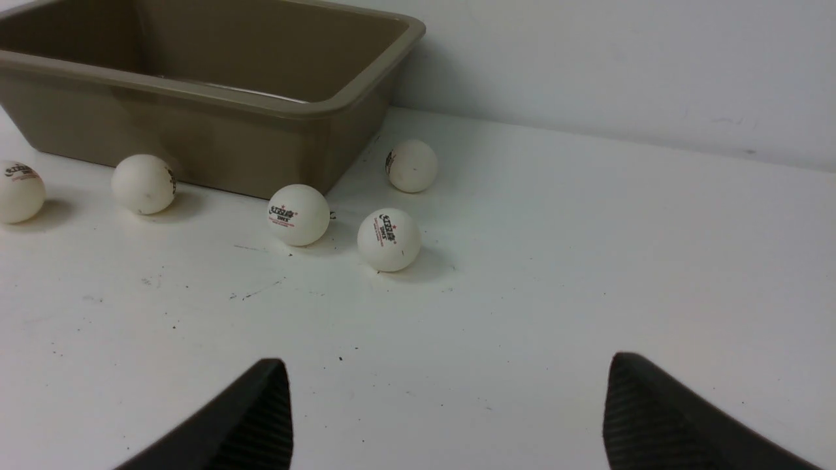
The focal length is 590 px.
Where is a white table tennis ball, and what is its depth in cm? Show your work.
Location: (21, 183)
Opposite edges: (22, 164), (22, 220)
Span in the image = 220 − 164 = 56 px
Actual span ≈ 3.7 cm
Distance from the camera = focal length × actual span / span in the image = 590 × 3.7 / 56 = 39.0 cm
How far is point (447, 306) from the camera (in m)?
0.361
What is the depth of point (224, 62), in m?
0.576
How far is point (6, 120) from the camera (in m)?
0.505
